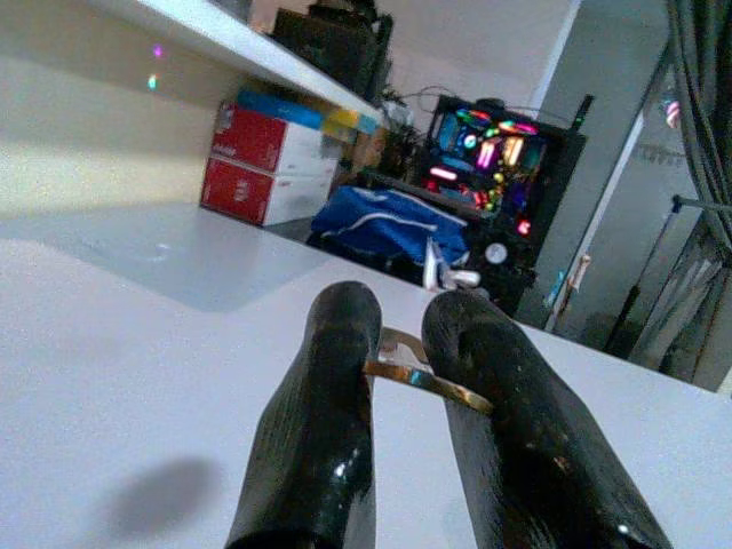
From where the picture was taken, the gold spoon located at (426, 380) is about 7cm away.
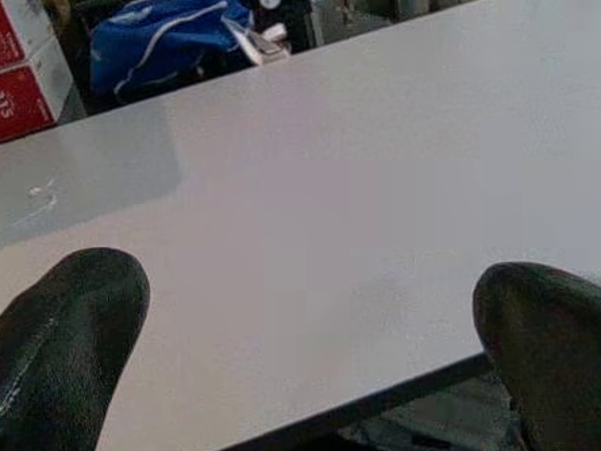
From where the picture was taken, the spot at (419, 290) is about 32cm away.
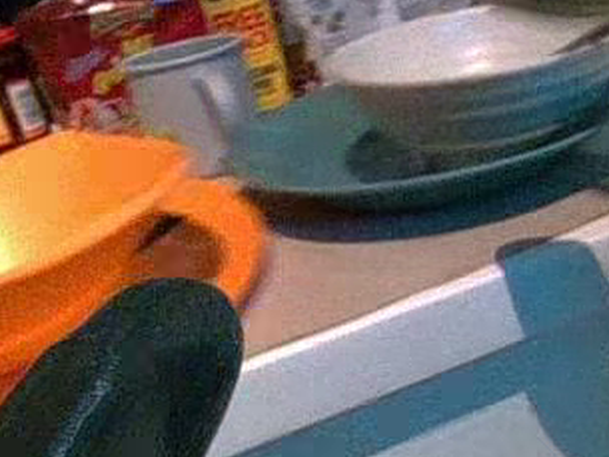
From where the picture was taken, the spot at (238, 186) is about 47cm away.
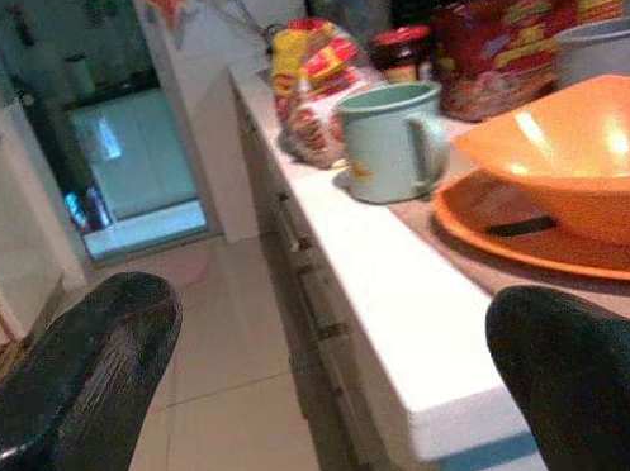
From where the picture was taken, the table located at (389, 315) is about 28cm away.
